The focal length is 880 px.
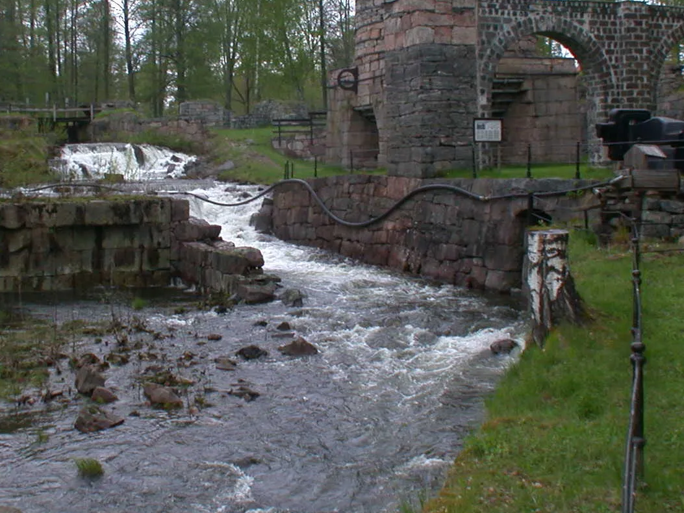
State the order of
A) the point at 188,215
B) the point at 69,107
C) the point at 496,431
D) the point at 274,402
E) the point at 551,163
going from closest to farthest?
1. the point at 496,431
2. the point at 274,402
3. the point at 188,215
4. the point at 551,163
5. the point at 69,107

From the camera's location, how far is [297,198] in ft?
77.2

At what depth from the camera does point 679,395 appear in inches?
262

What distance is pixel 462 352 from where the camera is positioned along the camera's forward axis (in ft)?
36.7

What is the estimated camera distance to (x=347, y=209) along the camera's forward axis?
21718 mm

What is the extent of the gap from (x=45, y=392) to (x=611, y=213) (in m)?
9.21

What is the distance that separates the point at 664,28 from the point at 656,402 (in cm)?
1767

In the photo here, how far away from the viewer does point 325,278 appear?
694 inches

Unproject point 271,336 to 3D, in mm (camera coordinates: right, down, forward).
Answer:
(-1009, 1107, 12416)

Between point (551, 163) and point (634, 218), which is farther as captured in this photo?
point (551, 163)

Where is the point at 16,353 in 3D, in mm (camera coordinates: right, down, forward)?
(-4218, 1255, 11198)

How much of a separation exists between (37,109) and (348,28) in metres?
18.9

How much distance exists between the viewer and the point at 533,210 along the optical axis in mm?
16200

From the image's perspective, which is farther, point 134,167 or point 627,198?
point 134,167

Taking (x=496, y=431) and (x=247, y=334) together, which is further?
(x=247, y=334)

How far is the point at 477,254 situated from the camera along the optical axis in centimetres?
1694

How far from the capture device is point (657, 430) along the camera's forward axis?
5.95 metres

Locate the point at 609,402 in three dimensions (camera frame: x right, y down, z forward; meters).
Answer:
(1.98, 1.07, 6.81)

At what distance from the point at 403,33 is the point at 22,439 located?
15566 mm

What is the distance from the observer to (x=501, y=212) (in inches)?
657

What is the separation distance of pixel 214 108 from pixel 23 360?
3164cm

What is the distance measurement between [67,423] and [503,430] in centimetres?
435

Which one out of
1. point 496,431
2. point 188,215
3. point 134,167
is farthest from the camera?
point 134,167
